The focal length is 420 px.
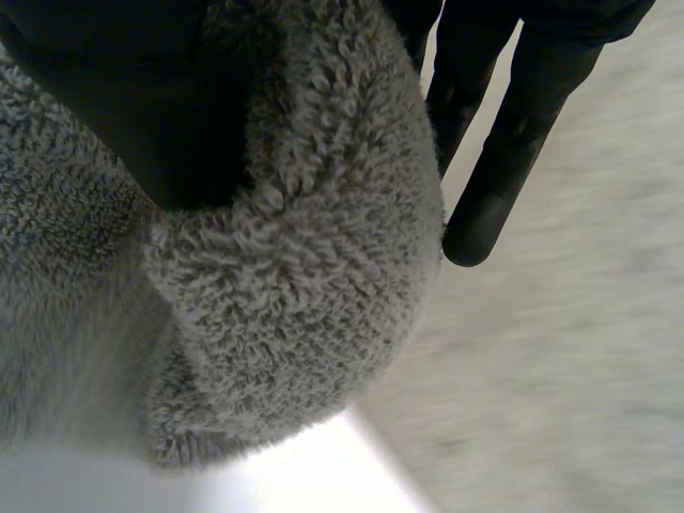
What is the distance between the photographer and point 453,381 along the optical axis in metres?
0.531

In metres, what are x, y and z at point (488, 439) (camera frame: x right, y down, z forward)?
(0.181, 0.225, 0.504)

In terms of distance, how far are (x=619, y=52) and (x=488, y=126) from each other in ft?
0.602

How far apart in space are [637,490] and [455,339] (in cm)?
24.0

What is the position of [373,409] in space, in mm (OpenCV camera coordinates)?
(47, 208, 558)

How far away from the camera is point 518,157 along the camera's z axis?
0.407 feet

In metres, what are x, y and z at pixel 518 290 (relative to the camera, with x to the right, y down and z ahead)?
(0.226, 0.047, 0.526)

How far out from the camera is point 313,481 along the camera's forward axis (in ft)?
1.109

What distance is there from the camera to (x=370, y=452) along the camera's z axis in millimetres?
484

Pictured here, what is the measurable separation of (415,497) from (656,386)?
0.296 m

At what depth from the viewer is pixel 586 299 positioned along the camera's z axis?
49.8 centimetres

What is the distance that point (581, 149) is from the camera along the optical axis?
0.535 meters

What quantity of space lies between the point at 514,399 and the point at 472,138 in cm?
34.7

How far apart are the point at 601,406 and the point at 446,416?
0.569ft

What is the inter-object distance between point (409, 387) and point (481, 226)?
18.23 inches

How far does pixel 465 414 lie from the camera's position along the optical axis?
51.8 centimetres

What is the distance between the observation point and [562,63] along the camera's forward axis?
0.356ft

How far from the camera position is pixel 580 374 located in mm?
484
